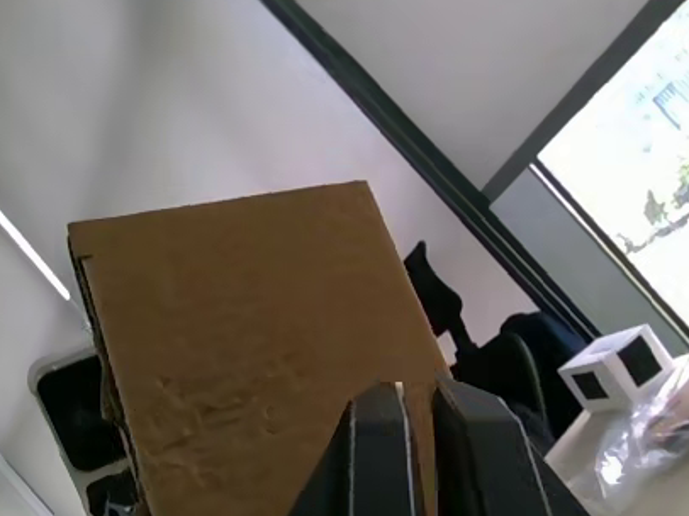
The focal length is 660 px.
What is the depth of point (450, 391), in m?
0.090
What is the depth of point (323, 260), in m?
0.136
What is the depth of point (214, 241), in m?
0.131
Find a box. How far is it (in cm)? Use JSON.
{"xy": [608, 375], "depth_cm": 71.0}
